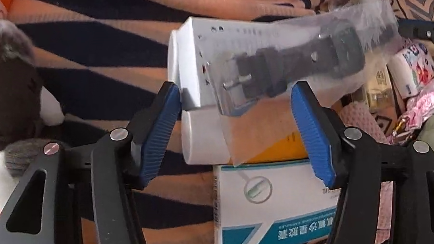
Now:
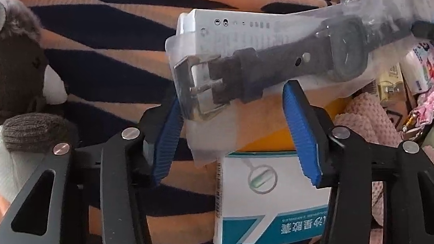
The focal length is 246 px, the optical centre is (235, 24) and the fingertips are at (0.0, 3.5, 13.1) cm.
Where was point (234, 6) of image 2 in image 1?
[225, 18]
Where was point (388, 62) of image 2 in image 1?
[378, 67]
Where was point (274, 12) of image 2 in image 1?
[265, 21]
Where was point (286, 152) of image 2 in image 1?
[279, 163]
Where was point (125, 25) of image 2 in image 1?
[117, 41]
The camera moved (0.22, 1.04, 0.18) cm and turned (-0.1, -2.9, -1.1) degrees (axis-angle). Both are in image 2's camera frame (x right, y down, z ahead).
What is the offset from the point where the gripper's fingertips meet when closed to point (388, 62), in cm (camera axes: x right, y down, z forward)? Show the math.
In image 1: (378, 67)
Lens distortion: too large to triangulate
Estimated depth: about 17.8 cm
Right of the camera: about 13.1 cm
Down from the camera: about 3.2 cm
Offset = (right, down, depth) - fingertips = (13.1, 3.2, 17.8) - (0.0, 3.5, 13.1) = (13.1, -0.3, 4.7) cm
Between the fingers? no
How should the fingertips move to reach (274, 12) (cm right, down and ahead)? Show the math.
In image 1: (265, 21)
Lens distortion: small
Corrected for the turn = (265, 21) rotated by (0.1, 2.9, 1.1) degrees = (278, 21)
Parallax in y = 21 - 12 = 9 px, too small to triangulate
Estimated depth: about 19.6 cm
Right of the camera = (x - centre x) * depth / focal length = (274 - 235) * 19.6 / 246 = 3.1 cm
Down from the camera = (y - centre y) * depth / focal length = (12 - 24) * 19.6 / 246 = -1.0 cm
Offset = (right, down, depth) - fingertips = (3.1, -1.0, 19.6) - (0.0, 3.5, 13.1) = (3.1, -4.5, 6.5) cm
Between the fingers? no
